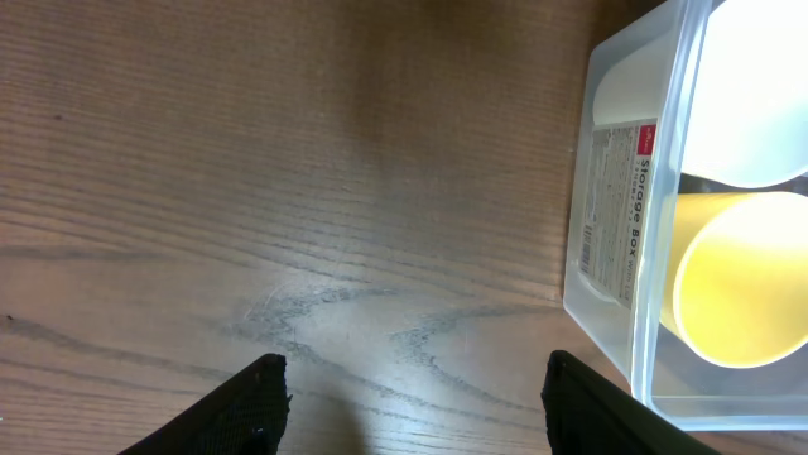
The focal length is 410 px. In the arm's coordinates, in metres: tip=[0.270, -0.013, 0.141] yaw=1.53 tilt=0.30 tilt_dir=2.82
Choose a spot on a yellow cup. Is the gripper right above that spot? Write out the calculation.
Yellow cup: at (736, 285)
Where the gripper would land: (383, 241)
Gap right in the picture ~ 0.170 m
Gap up in the picture ~ -0.009 m
Picture right, in the arm's axes = (cos(yaw), sin(yaw)) = (cos(1.53), sin(1.53)) = (0.041, 0.999)
Picture up, in the arm's axes = (-sin(yaw), cos(yaw)) = (-0.999, 0.041)
Move = gap right * picture right + gap up * picture up = 0.170 * (0.041, 0.999) + (-0.009) * (-0.999, 0.041) = (0.016, 0.169) m
New position = tip + move = (0.270, -0.013) + (0.016, 0.169) = (0.286, 0.156) m
Length of the move = sqrt(0.016**2 + 0.169**2) = 0.170 m
Lined up (within 0.02 m)? 0.170 >= 0.02, so no
